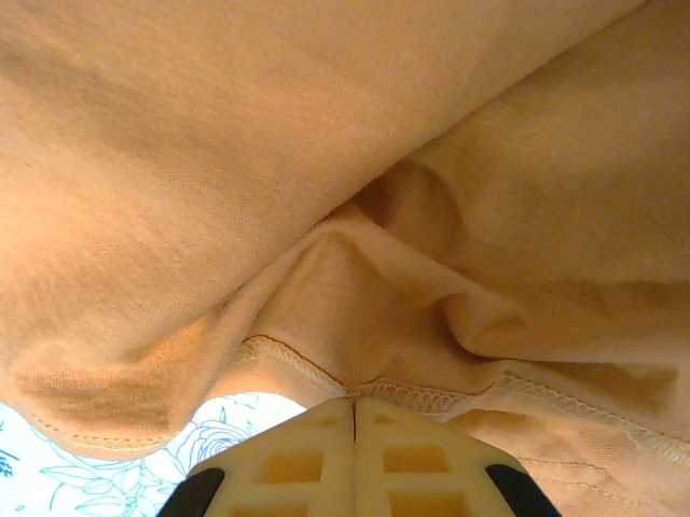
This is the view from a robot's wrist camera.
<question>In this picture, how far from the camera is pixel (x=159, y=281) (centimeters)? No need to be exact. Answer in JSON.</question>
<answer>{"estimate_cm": 9}</answer>
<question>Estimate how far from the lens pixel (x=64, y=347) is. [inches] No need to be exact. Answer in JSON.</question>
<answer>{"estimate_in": 4}</answer>
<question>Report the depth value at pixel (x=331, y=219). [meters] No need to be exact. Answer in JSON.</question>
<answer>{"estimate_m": 0.10}</answer>
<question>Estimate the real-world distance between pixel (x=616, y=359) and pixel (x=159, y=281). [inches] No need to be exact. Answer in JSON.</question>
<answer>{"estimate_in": 4}</answer>
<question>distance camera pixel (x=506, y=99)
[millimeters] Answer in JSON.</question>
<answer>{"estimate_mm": 99}</answer>
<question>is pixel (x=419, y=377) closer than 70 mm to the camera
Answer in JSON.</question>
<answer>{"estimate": false}</answer>
